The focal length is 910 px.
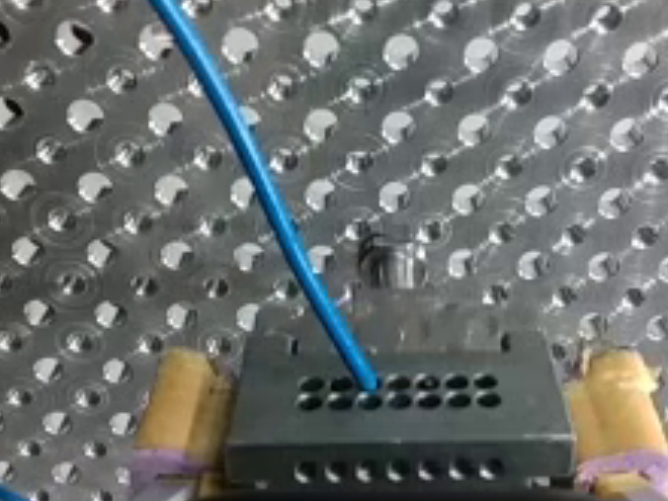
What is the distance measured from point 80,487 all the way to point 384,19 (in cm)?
17.7

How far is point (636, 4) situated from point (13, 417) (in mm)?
213

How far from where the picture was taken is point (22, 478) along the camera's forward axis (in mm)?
295

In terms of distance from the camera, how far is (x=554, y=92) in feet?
0.751

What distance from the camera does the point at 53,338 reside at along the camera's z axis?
270mm

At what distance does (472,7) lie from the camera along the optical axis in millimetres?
220

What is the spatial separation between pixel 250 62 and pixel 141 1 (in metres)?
0.029

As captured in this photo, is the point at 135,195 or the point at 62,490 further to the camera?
the point at 62,490

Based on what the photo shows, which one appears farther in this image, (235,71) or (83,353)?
(83,353)

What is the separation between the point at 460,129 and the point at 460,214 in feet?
0.080

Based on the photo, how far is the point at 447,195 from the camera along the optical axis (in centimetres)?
24.4

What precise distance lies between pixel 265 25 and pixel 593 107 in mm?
85

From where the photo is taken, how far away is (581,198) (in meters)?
0.243

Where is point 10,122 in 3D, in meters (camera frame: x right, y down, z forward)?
(-0.083, -0.033, 0.241)

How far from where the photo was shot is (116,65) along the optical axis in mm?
230

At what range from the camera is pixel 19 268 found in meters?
0.259

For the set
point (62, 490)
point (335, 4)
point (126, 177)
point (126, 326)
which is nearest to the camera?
point (335, 4)

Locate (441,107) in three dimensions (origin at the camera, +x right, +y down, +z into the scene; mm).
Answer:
(28, -37, 232)

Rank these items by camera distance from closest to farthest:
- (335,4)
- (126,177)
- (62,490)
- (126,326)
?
(335,4)
(126,177)
(126,326)
(62,490)

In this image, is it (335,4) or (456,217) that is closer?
(335,4)

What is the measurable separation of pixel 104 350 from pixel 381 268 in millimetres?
86

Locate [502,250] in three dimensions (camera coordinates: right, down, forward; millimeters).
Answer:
(47, 0, 251)

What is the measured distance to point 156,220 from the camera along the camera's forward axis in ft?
0.821
